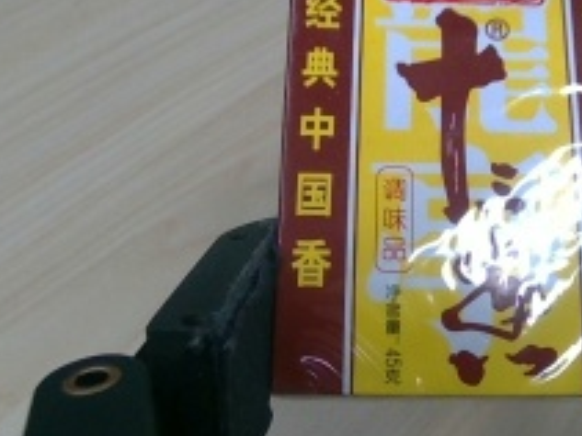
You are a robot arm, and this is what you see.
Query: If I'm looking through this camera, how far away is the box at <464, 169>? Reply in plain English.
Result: Depth: 3 in.
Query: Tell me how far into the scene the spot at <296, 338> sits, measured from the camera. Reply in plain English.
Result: Close to 3 in.
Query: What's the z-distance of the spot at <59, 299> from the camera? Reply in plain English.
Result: It's about 9 in away.
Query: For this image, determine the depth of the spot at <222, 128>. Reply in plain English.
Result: I'd estimate 10 in.
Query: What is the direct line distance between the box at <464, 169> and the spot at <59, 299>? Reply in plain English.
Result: That's roughly 7 in.
